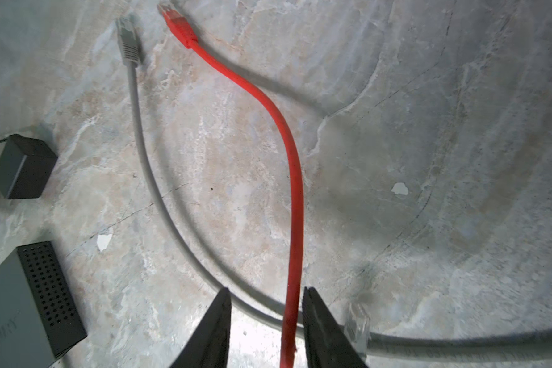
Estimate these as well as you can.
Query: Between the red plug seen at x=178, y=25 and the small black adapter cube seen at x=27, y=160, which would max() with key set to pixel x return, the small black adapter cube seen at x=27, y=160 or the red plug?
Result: The red plug.
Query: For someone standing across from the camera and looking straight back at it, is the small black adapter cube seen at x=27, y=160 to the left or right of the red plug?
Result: Right.
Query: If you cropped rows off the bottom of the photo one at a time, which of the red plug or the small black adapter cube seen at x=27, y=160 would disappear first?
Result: The small black adapter cube.
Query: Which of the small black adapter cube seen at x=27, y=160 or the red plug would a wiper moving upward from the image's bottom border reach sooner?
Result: The small black adapter cube.
